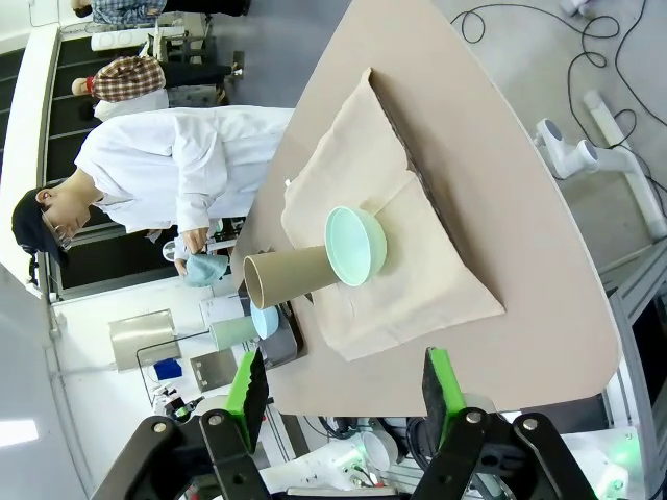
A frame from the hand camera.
Could you check if the point at (395, 189) is closer to the camera than 30 cm? Answer in JSON.
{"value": false}
depth of the point at (225, 444)
Give it in cm. A rough figure will do. Answer in JSON.
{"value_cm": 9}
Now determine: the point at (527, 80) or the point at (484, 325), which is farther from the camera? Answer in JSON.
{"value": "point at (527, 80)"}
distance from camera to the point at (161, 128)? Give it in cm. A rough figure will do. Answer in JSON.
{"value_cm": 86}
Compute the norm of the vector from the point at (395, 189) to the point at (60, 477). Give it in cm. A rough figure will do. Answer in JSON.
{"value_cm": 400}
Could you figure out which of the point at (512, 204) and the point at (60, 477) is farther away? Answer in JSON.
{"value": "point at (60, 477)"}
